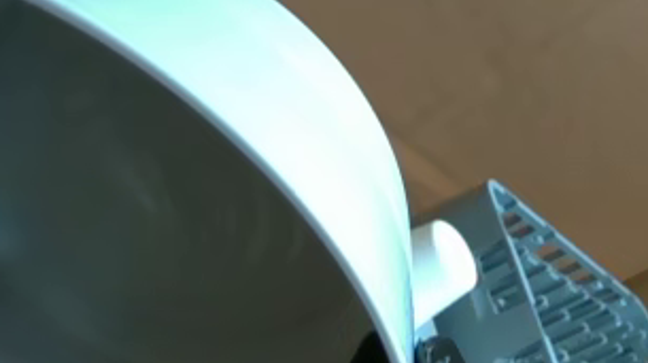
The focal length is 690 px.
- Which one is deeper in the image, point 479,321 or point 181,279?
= point 479,321
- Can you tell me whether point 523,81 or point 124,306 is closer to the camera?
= point 124,306
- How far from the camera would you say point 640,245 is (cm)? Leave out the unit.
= 112.5
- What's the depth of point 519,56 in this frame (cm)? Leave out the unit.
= 74.0
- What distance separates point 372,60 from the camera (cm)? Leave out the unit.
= 72.2
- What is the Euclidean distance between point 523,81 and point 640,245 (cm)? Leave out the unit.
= 51.6
